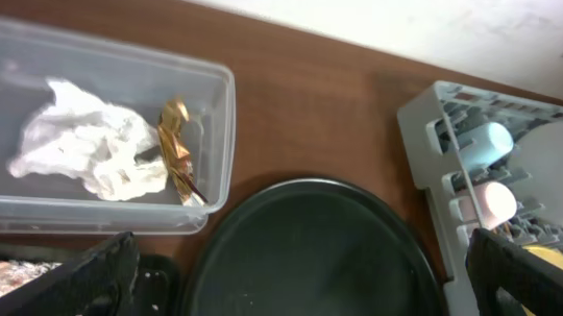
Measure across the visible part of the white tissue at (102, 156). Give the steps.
True span ≈ 16.9 cm
Opposite edges: (27, 123), (164, 184)
Span in pixels = √((164 − 27)² + (184 − 123)²) = 150 px
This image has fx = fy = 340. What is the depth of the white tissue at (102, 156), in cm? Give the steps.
Depth = focal length × true span / span in pixels = 340 × 16.9 / 150 = 38.3 cm
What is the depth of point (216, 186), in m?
0.370
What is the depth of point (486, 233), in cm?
8.8
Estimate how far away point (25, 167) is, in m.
0.358
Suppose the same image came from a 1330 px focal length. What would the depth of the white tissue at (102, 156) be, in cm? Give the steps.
Depth = focal length × true span / span in pixels = 1330 × 16.9 / 150 = 149.8 cm
